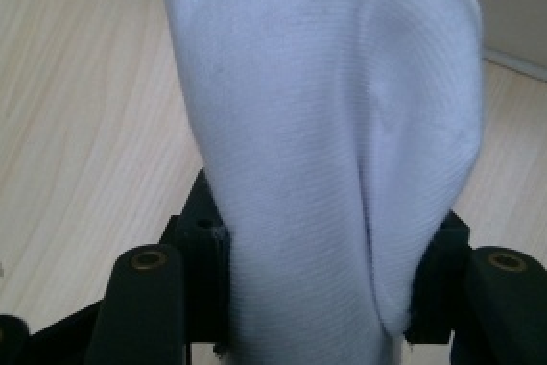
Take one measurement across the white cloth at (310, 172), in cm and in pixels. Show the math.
True span ≈ 4.7 cm
Edges: (208, 172), (467, 172)
Apparent span = 467 − 208 = 259 px
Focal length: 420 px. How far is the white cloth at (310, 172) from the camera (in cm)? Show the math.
Depth = focal length × true span ÷ apparent span = 420 × 4.7 ÷ 259 = 7.6 cm
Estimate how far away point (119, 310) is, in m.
0.060
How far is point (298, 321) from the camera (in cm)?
7.7
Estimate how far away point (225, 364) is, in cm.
8.8
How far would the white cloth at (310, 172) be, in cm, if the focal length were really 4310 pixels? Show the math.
Depth = focal length × true span ÷ apparent span = 4310 × 4.7 ÷ 259 = 78.2 cm
